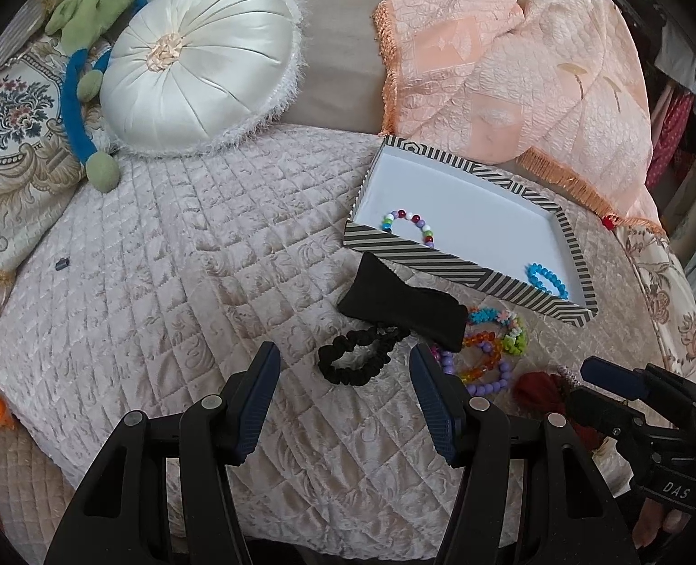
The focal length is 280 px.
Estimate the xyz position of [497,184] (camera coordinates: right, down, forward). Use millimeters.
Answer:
(248, -162, 396)

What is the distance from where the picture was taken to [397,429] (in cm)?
18.8

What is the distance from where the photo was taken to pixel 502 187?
1.300 ft

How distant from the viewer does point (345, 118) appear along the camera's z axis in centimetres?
49.6

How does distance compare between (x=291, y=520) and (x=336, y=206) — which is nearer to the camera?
(x=291, y=520)

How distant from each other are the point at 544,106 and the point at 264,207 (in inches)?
21.01

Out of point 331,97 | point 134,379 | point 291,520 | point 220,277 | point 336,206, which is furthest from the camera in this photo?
point 331,97

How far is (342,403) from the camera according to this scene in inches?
7.70

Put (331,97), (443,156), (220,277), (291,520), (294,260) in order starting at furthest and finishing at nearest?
1. (331,97)
2. (443,156)
3. (294,260)
4. (220,277)
5. (291,520)

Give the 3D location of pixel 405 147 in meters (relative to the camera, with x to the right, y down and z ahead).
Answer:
(0.092, -0.214, 0.402)

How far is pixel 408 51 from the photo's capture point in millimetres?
349

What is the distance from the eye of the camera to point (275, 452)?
17.0cm

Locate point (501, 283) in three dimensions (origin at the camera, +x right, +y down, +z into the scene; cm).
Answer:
(16.0, 0.1, 26.1)

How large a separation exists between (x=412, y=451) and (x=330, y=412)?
7.0 cm

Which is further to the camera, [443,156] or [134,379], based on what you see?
[443,156]

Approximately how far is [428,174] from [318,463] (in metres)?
0.404

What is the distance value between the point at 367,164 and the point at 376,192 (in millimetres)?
79

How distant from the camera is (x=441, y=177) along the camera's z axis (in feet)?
1.329

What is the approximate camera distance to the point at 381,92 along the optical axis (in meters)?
0.438

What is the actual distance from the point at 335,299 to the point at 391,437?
13.0 cm

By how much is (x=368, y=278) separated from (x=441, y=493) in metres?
0.189

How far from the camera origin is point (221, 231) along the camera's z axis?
28.3 cm
